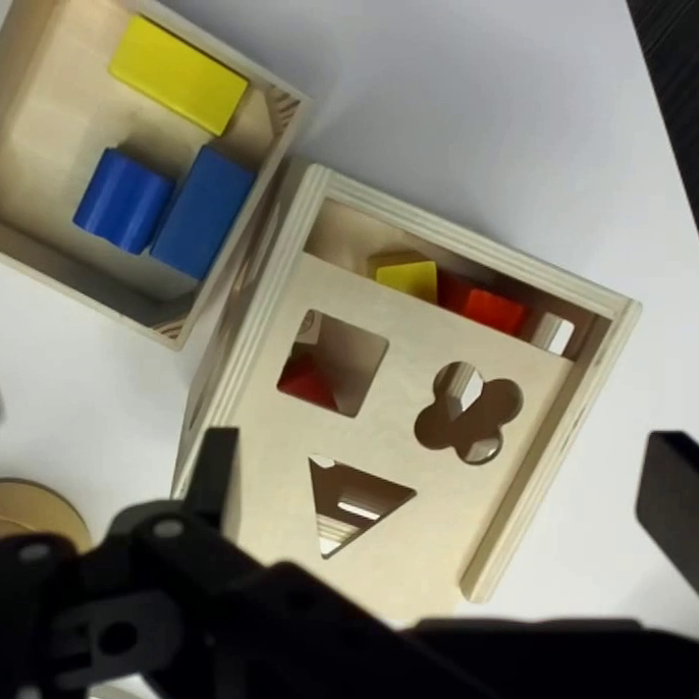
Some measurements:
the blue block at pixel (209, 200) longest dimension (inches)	2.4
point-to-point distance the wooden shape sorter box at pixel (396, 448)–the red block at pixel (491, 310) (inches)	3.7
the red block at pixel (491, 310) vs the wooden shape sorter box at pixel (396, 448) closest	wooden shape sorter box
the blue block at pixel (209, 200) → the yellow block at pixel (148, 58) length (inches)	2.8
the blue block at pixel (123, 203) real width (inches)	1.4
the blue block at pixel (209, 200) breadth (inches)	1.2
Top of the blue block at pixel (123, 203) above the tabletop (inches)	1.5
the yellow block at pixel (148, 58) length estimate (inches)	2.4
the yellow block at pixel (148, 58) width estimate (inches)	1.2
